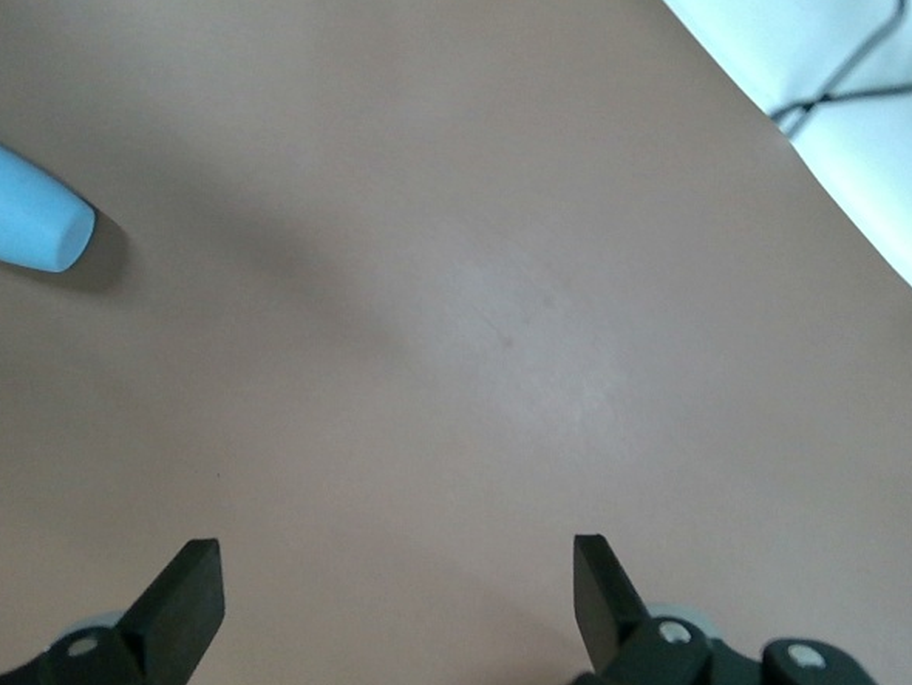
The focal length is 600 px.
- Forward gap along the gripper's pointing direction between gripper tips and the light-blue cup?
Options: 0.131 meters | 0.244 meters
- 0.244 meters
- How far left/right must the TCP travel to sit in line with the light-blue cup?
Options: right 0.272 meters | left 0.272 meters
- left 0.272 meters
